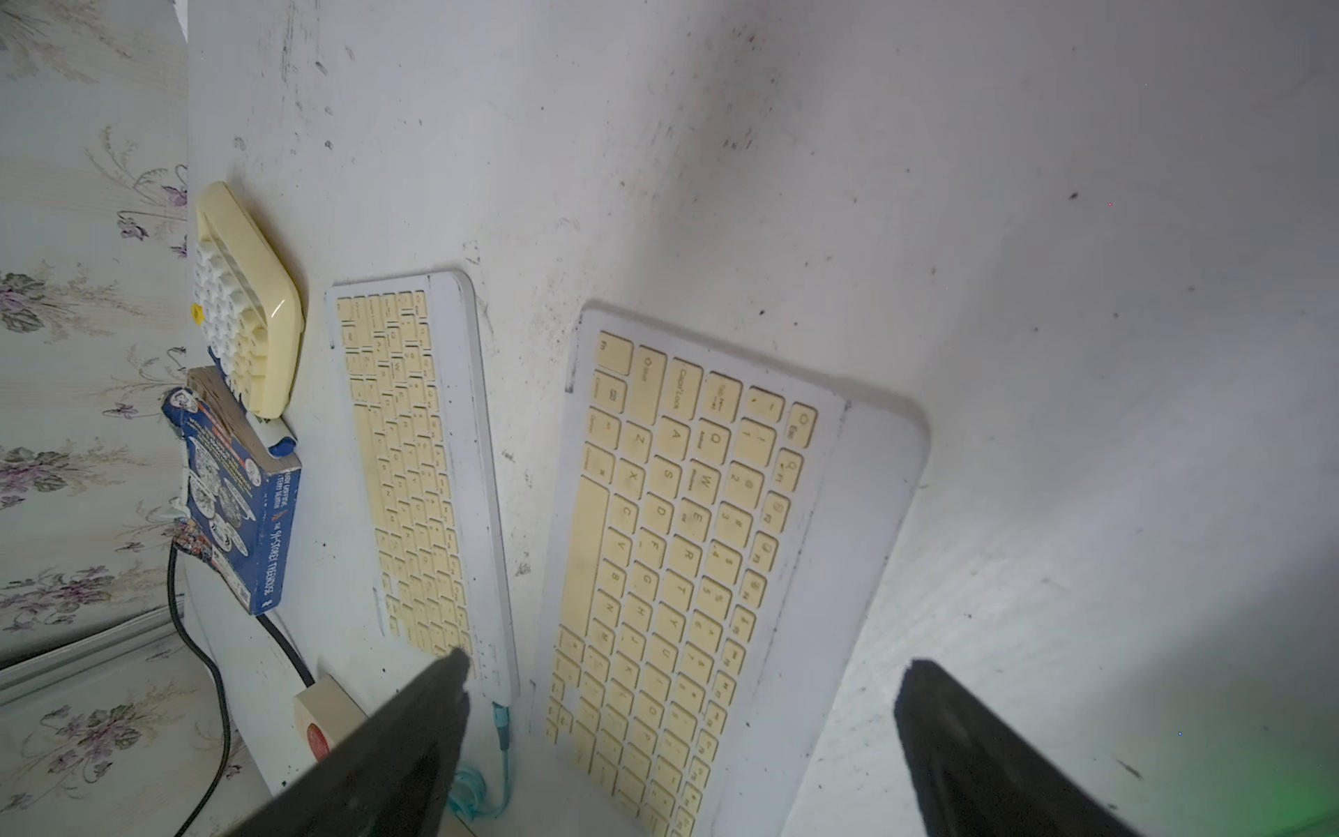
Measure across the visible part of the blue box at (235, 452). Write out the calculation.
Actual size: about 22.9 cm
Endpoints: (212, 366), (276, 604)
Size in pixels = sqrt((276 - 212)^2 + (604 - 366)^2) = 246 px
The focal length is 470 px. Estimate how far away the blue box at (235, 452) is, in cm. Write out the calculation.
Depth = focal length * actual size / size in pixels = 470 * 22.9 / 246 = 43.8 cm
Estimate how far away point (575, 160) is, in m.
0.20
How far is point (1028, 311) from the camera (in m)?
0.13
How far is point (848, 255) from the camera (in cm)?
15.5
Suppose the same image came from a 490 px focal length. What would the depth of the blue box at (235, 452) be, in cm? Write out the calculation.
Depth = focal length * actual size / size in pixels = 490 * 22.9 / 246 = 45.6 cm
